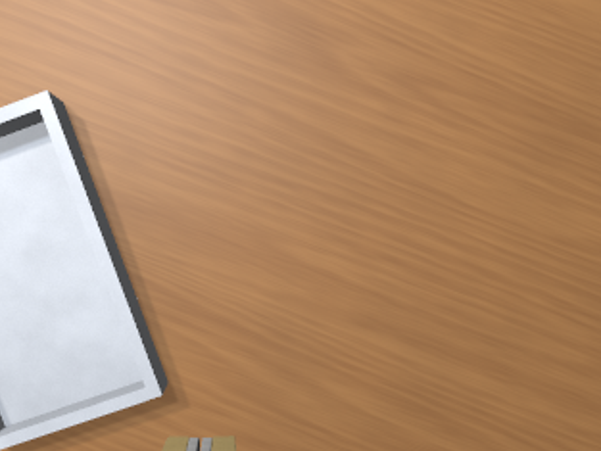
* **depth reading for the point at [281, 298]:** 23.3 centimetres
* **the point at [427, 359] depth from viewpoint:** 24.3 centimetres
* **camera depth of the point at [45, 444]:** 21.3 centimetres
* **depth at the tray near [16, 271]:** 21.1 centimetres
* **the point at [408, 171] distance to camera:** 24.3 centimetres
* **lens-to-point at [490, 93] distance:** 24.9 centimetres
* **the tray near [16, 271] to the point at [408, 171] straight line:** 21.1 centimetres
